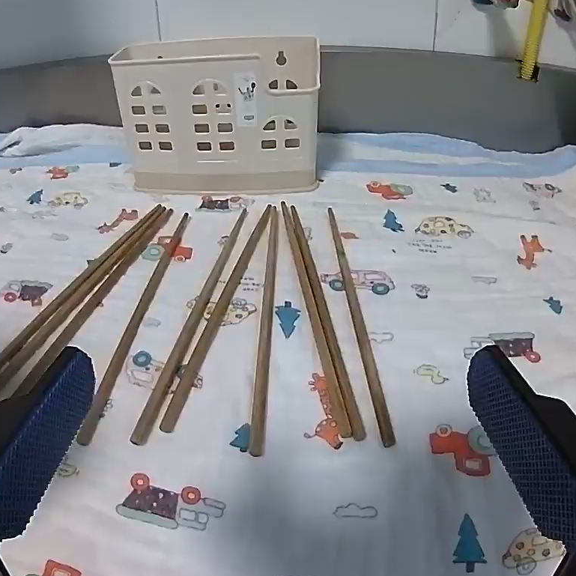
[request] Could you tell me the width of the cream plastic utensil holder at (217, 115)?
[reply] roughly 18.9 centimeters
